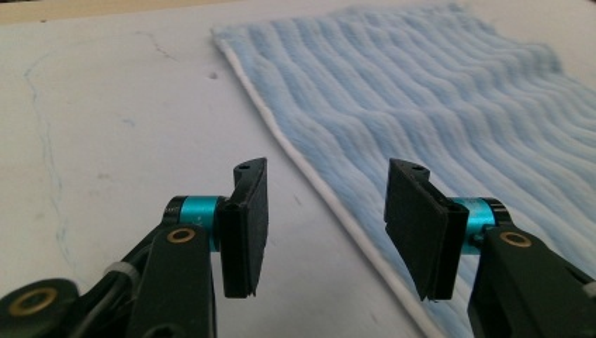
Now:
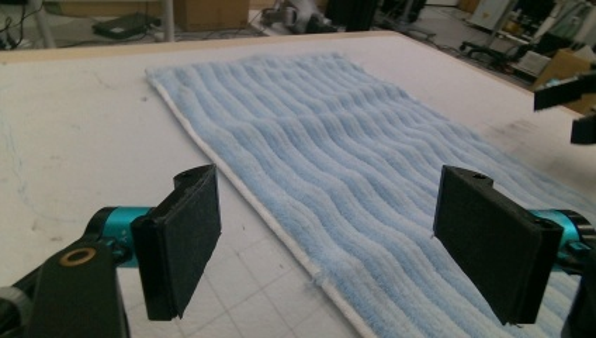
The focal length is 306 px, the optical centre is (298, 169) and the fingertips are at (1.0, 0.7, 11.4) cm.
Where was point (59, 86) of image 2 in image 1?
[107, 55]
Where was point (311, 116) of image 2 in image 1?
[439, 107]
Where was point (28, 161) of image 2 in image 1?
[70, 182]
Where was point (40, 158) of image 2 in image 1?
[83, 174]
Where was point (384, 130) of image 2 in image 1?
[545, 133]
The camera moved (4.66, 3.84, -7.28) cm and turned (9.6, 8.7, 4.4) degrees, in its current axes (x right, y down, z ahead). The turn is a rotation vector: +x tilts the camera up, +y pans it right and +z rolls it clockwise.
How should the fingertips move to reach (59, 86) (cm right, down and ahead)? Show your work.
In image 1: (107, 55)
Lens distortion: small
Corrected for the turn = (107, 55) rotated by (-9.6, -8.7, -4.4) degrees = (39, 118)
Parallax in y = 118 - 86 = 32 px
Pixels from centre = 118 - 169 = -51 px
Depth = (focal length * move down - pixels from centre * move ahead) / parallax = (306 * 3.84 - (-51) * (-7.28)) / 32 = (1175.04 - 371.28) / 32 = 803.76 / 32 = 25.1 cm
Right of the camera = (x - centre x) * depth / focal length = (59 - 298) * 25.1 / 306 = -19.6 cm
Down from the camera = (y - centre y) * depth / focal length = (86 - 169) * 25.1 / 306 = -6.8 cm
From the fingertips = (right, down, depth) - fingertips = (-19.6, -6.8, 25.1) - (1.0, 0.7, 11.4) = (-20.6, -7.5, 13.7) cm
Between the fingers? no
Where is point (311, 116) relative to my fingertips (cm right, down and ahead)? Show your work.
In image 1: (439, 107)
Lens distortion: small
Corrected for the turn = (439, 107) rotated by (-9.6, -8.7, -4.4) degrees = (381, 153)
Parallax in x = 381 - 311 = 70 px
Pixels from centre = 381 - 298 = 83 px
Depth = (focal length * move right - pixels from centre * move ahead) / parallax = (306 * 4.66 - 83 * (-7.28)) / 70 = (1425.96 - (-604.24)) / 70 = 2030.2 / 70 = 29.0 cm
Right of the camera = (x - centre x) * depth / focal length = (311 - 298) * 29.0 / 306 = 1.2 cm
Down from the camera = (y - centre y) * depth / focal length = (116 - 169) * 29.0 / 306 = -5.0 cm
From the fingertips = (right, down, depth) - fingertips = (1.2, -5.0, 29.0) - (1.0, 0.7, 11.4) = (0.2, -5.7, 17.6) cm
Between the fingers? no
